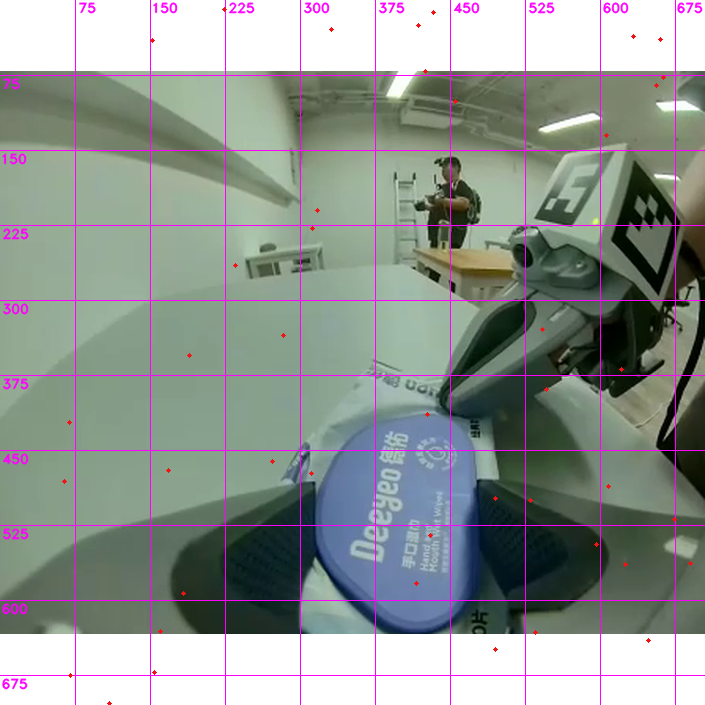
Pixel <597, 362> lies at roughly 102 millimetres from the camera.
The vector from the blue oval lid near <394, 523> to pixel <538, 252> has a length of 171 millimetres.
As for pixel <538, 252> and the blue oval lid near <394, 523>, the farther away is pixel <538, 252>.
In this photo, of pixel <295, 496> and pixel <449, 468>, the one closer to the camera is pixel <295, 496>.
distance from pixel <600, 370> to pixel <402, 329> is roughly 238 millimetres
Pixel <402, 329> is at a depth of 318 millimetres.
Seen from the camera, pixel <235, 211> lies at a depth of 1637 millimetres.
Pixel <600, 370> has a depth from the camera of 102 millimetres.
